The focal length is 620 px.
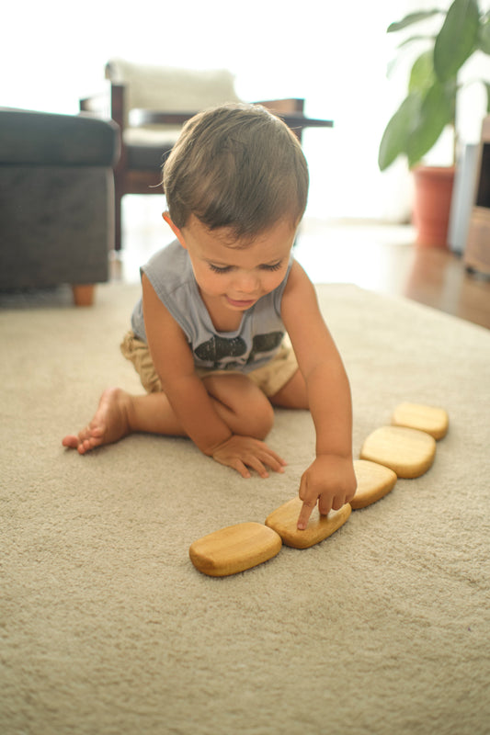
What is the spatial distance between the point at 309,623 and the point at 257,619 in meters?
0.05

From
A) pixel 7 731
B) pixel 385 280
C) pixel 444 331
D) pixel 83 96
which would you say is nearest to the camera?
pixel 7 731

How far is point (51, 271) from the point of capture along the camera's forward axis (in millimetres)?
1642

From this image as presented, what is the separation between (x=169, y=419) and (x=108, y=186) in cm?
98

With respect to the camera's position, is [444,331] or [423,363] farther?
[444,331]

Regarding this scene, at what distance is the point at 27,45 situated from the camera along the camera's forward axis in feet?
9.97

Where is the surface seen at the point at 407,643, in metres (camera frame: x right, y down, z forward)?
(0.14, 0.24, 0.53)

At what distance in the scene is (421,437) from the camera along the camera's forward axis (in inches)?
35.4

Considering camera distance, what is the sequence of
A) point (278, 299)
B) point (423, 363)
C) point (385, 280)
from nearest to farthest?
point (278, 299) → point (423, 363) → point (385, 280)

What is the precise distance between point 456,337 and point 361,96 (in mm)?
2787

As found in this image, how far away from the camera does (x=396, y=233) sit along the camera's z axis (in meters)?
3.67

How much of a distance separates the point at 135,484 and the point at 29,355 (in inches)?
23.7

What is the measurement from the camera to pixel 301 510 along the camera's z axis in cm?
67

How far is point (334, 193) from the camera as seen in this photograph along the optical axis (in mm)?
3977

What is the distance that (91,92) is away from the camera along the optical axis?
10.5 ft

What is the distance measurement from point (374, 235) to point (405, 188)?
665mm

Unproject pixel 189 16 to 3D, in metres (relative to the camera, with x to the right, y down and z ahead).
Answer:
(-0.29, -1.87, 3.30)

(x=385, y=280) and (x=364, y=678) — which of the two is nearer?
(x=364, y=678)

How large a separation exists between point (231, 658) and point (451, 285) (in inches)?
74.2

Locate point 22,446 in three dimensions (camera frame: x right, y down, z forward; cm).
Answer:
(-32, 11, 88)

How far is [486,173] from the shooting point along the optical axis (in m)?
2.34

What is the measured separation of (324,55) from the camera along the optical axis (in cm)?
362

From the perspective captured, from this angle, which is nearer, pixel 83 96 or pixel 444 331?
pixel 444 331
